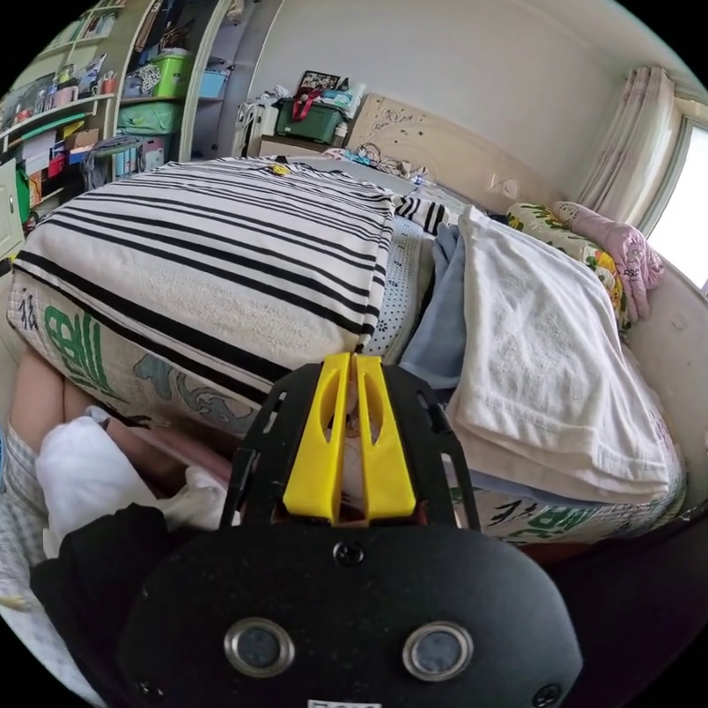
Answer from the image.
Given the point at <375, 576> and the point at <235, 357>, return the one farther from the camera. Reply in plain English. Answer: The point at <235, 357>, by depth.
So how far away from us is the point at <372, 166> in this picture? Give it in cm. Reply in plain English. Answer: The camera is 134.8 cm from the point at <372, 166>.
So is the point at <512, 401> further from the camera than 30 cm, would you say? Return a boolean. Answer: False
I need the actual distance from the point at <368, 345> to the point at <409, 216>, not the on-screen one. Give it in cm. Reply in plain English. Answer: Somewhere around 38.9 cm.
